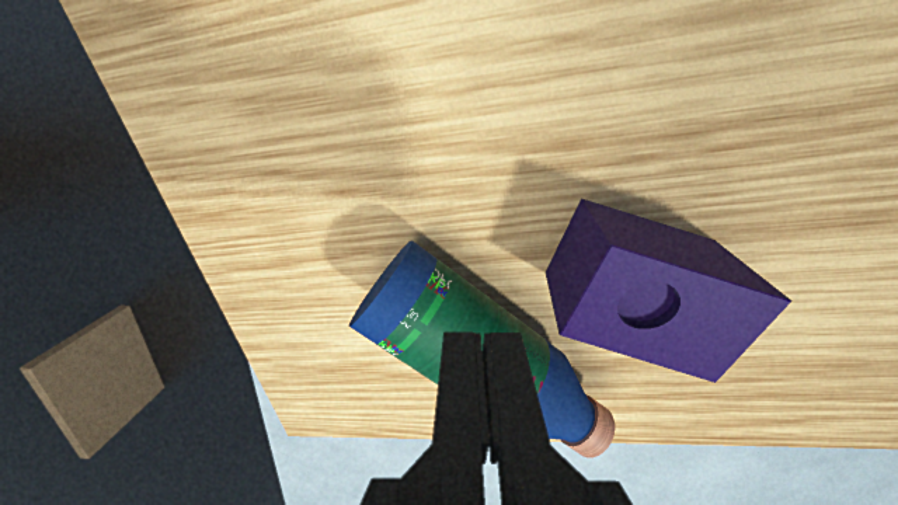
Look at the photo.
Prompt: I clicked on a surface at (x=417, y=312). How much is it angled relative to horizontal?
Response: 33°

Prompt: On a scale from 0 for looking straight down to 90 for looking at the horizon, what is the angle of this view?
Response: 28°

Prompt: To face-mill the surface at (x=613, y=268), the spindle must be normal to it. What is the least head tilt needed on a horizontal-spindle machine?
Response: 90°

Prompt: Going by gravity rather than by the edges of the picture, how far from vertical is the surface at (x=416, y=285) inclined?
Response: 36°

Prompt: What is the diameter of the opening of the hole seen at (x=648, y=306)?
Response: 0.02 meters

